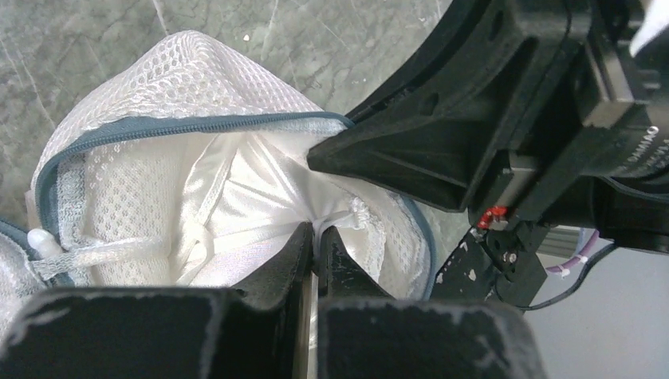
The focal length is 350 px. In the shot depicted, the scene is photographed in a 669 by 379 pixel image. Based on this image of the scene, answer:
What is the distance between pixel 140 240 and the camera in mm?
148

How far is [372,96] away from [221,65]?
0.07 m

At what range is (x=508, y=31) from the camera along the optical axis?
8.5 cm

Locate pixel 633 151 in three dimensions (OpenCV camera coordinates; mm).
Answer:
(87, -11, 99)

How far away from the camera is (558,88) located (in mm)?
92

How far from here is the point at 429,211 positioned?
0.31m

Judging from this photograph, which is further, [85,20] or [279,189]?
[85,20]

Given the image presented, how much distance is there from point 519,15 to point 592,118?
0.098 feet

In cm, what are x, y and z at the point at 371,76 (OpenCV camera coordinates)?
(3.0, -9.2, 28.0)

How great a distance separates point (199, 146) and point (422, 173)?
106 millimetres

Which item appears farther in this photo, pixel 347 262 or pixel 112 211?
pixel 112 211

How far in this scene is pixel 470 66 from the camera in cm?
10.2

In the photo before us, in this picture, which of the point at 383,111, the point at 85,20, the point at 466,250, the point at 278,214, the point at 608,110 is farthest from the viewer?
the point at 466,250

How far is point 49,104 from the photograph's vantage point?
18.7 centimetres

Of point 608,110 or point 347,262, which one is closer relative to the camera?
point 608,110

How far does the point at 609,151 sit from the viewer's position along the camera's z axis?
0.10 metres

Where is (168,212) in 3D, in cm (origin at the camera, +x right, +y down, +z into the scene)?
(-7.6, 1.1, 15.8)

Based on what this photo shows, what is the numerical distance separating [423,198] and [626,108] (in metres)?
0.09

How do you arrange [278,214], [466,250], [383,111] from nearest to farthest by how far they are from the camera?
1. [383,111]
2. [278,214]
3. [466,250]

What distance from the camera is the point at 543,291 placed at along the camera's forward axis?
38.3cm

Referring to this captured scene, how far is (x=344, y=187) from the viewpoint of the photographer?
170mm

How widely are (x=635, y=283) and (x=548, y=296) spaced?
0.20 m

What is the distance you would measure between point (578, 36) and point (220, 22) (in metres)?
0.21
